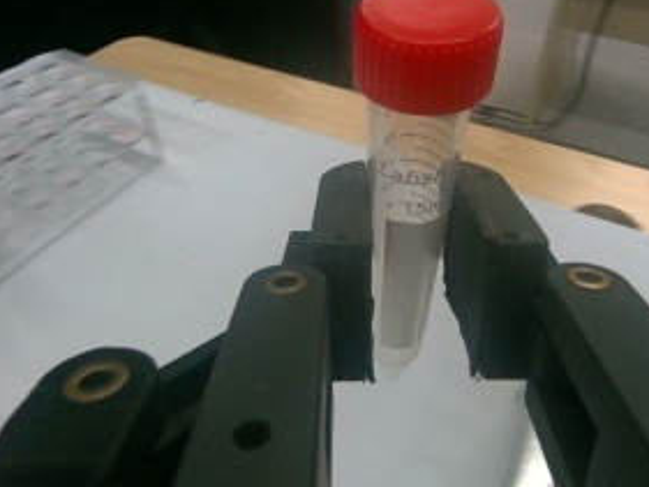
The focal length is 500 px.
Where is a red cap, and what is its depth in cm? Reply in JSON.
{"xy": [428, 19], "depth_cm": 6.1}
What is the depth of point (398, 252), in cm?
9.2
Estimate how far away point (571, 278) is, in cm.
7.2
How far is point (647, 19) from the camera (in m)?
1.227
